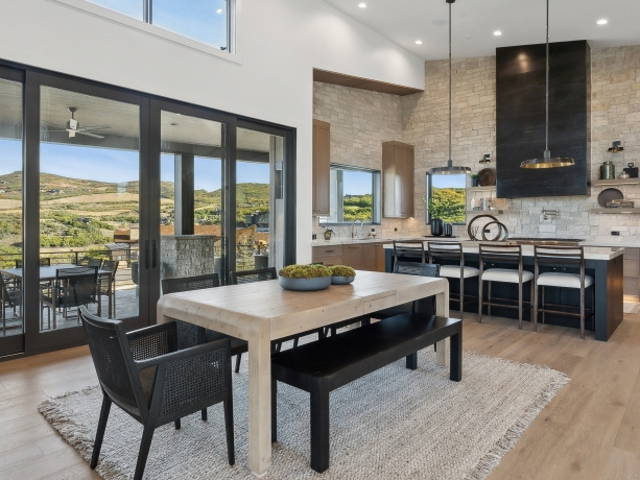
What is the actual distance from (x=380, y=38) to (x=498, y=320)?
188 inches

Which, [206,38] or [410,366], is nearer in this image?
[410,366]

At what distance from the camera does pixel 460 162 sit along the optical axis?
8.44 m

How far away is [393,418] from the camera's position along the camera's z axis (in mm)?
2637

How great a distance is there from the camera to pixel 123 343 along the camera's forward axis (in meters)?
1.71

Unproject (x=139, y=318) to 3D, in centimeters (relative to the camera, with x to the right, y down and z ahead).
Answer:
(-177, 76, 439)

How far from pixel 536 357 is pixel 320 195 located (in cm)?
374

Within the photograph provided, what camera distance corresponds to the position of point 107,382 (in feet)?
6.52

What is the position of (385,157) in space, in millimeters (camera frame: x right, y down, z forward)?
(1173, -1516, 8383)

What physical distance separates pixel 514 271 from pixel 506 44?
178 inches

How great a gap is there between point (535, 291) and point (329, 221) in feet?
11.9

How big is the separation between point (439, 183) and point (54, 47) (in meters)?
6.77

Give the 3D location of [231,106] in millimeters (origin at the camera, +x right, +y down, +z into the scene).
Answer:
(-1002, -1494, 5051)

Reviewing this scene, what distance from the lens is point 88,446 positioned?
7.29 feet

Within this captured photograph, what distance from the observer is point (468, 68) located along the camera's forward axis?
27.3 ft

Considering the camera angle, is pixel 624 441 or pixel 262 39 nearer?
pixel 624 441

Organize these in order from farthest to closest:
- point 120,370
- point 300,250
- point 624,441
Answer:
point 300,250, point 624,441, point 120,370

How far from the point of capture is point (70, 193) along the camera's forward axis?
12.5ft

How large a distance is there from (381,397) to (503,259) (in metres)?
2.67

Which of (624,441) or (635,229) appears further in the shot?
(635,229)

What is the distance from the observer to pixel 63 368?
3.35 metres

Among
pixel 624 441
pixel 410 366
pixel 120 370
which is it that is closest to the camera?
pixel 120 370

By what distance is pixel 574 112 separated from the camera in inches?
286
